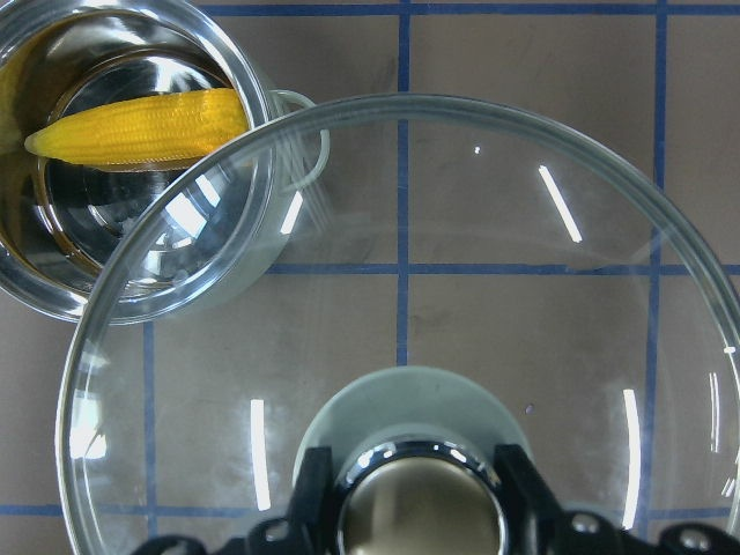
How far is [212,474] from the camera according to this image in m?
0.46

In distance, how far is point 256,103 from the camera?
1.209ft

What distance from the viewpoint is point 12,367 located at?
0.51 m

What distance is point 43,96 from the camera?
42.8 cm

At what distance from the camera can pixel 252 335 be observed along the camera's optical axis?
0.46m

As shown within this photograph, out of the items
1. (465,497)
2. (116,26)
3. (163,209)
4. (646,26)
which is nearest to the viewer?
(465,497)

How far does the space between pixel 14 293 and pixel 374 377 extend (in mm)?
349

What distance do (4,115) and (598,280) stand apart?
51.6cm

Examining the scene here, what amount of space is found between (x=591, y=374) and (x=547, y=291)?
0.09 metres

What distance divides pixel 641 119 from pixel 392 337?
1.001ft

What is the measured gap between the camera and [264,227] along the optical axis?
315mm

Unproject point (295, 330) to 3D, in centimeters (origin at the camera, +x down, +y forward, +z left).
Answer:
(5.1, 48.7, 7.4)

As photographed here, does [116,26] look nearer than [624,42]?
Yes

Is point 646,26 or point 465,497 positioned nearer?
point 465,497

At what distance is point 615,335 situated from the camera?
495 millimetres

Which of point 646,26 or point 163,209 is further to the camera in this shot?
point 646,26

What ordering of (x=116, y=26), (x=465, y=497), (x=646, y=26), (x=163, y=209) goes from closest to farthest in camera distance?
(x=465, y=497) → (x=163, y=209) → (x=116, y=26) → (x=646, y=26)

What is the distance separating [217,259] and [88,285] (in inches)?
6.04

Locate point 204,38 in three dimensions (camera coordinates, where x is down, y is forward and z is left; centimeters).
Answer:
(-16.3, 36.9, 12.0)

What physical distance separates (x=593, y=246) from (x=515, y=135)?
29.6cm

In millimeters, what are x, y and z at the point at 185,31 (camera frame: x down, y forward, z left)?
(-170, 373, 134)

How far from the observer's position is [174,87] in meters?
0.45

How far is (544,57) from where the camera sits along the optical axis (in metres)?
0.49
